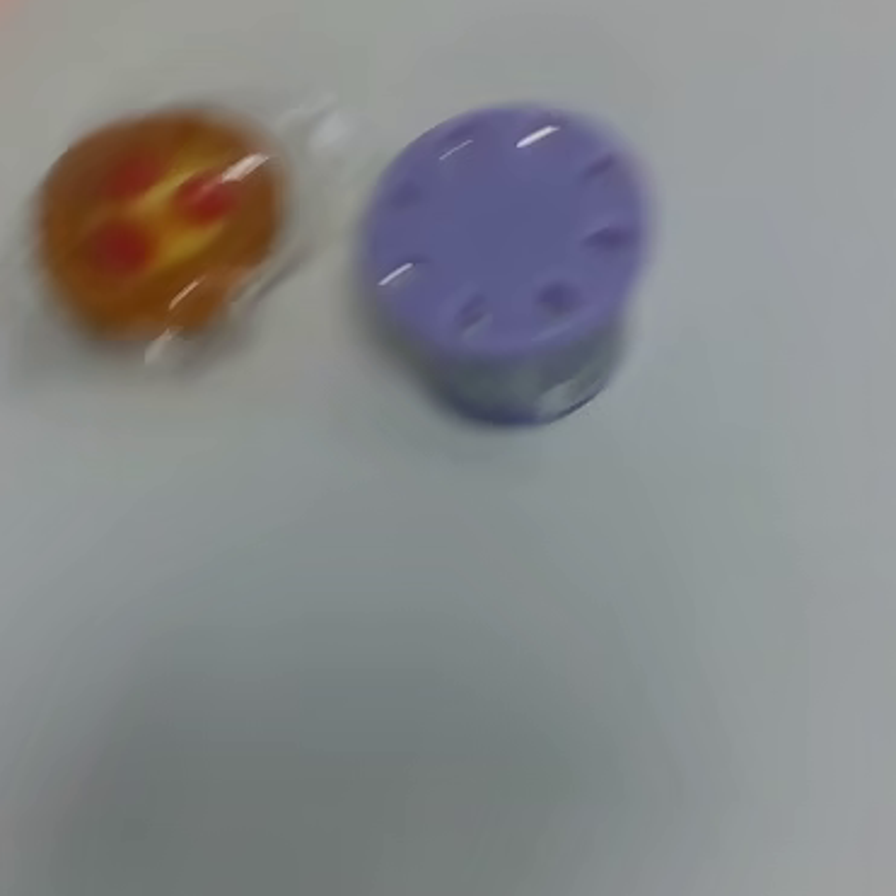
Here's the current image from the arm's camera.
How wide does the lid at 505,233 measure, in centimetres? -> 7.3
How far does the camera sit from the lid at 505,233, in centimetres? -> 37.9
